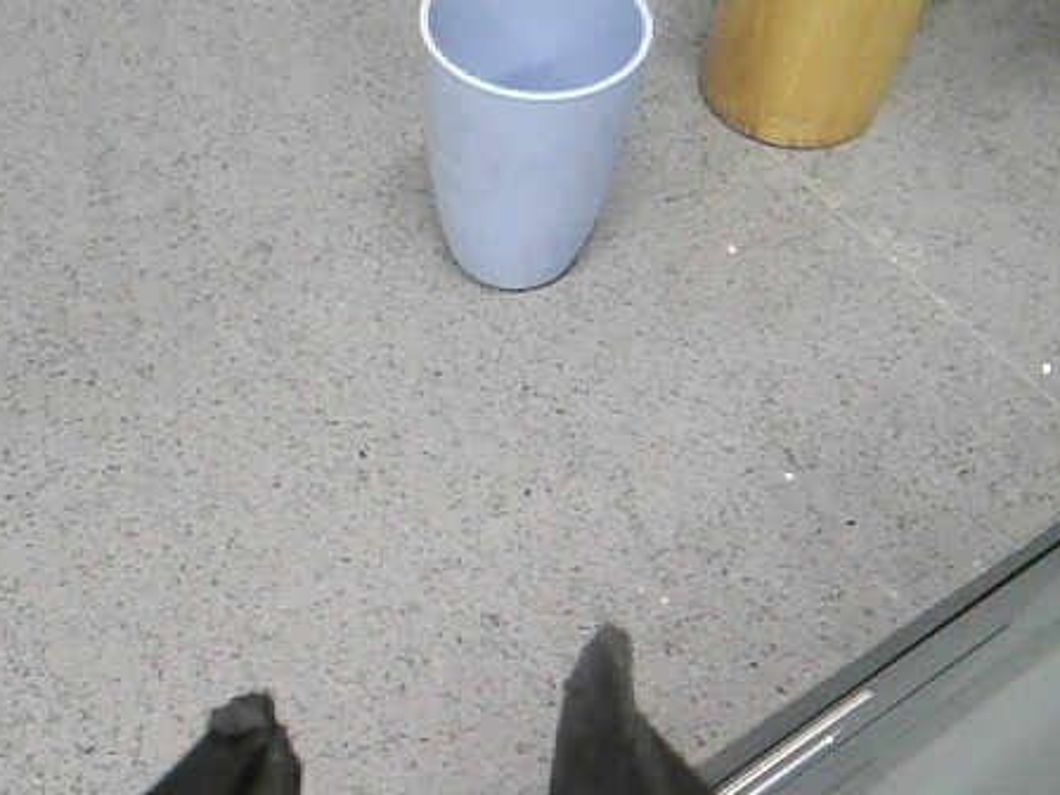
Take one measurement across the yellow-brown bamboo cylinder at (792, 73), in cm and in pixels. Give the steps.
True size ≈ 8.0 cm
Opposite edges: (703, 73), (895, 73)
Apparent size = 895 - 703 = 192 px
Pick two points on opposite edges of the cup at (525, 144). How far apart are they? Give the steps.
True size ≈ 6.8 cm
Opposite edges: (429, 144), (623, 144)
Apparent size = 623 - 429 = 194 px
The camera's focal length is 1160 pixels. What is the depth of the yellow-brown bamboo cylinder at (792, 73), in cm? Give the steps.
Distance from the camera = focal length * true size / apparent size = 1160 * 8.0 / 192 = 48.3 cm
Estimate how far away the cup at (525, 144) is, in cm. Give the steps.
Distance from the camera = focal length * true size / apparent size = 1160 * 6.8 / 194 = 40.7 cm
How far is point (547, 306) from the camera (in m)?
0.465
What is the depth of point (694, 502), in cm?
41.8
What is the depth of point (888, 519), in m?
0.415
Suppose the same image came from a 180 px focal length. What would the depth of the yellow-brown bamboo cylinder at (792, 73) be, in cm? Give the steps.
Distance from the camera = focal length * true size / apparent size = 180 * 8.0 / 192 = 7.5 cm
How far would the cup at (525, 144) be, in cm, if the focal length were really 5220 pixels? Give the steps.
Distance from the camera = focal length * true size / apparent size = 5220 * 6.8 / 194 = 183.0 cm
